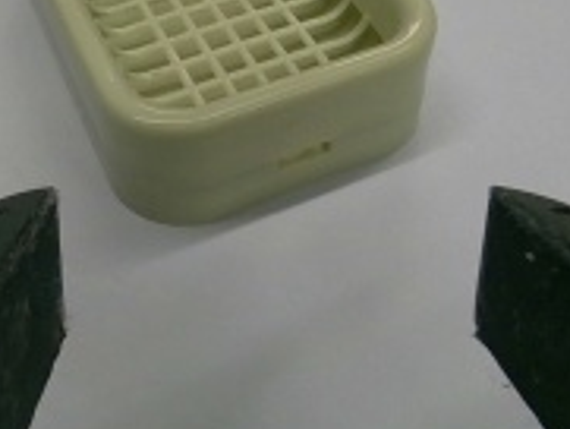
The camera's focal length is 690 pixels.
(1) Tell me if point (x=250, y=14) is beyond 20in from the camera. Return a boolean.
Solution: false
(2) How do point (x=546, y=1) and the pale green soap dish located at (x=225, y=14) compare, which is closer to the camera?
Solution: the pale green soap dish located at (x=225, y=14)
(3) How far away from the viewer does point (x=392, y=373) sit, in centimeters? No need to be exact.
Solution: approximately 15cm
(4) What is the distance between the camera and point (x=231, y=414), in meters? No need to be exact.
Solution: approximately 0.14m
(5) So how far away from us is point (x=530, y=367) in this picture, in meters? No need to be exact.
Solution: approximately 0.09m
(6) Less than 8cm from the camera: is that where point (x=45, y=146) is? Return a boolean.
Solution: false
